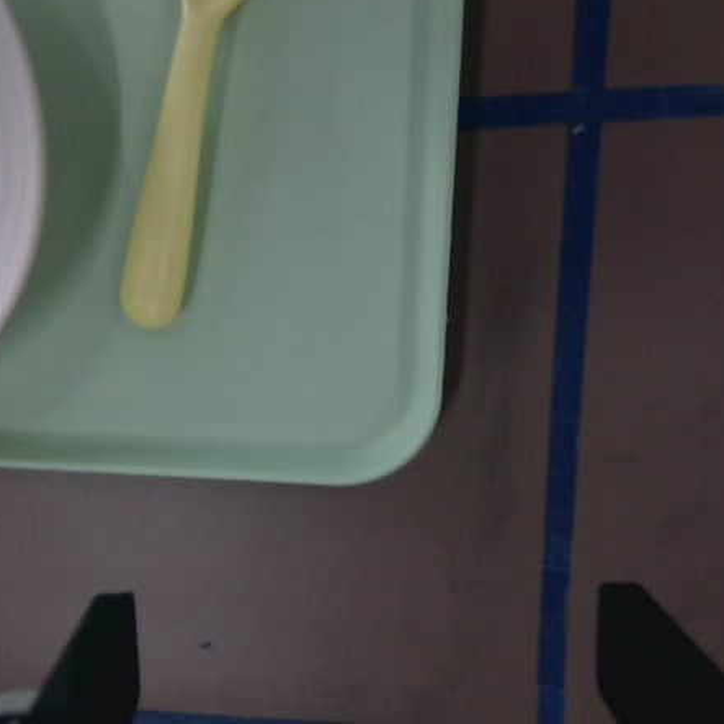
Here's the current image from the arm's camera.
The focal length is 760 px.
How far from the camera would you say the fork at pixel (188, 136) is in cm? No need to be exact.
roughly 24 centimeters

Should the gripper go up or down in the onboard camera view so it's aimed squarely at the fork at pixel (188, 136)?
up

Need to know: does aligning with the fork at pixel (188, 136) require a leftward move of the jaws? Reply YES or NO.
YES

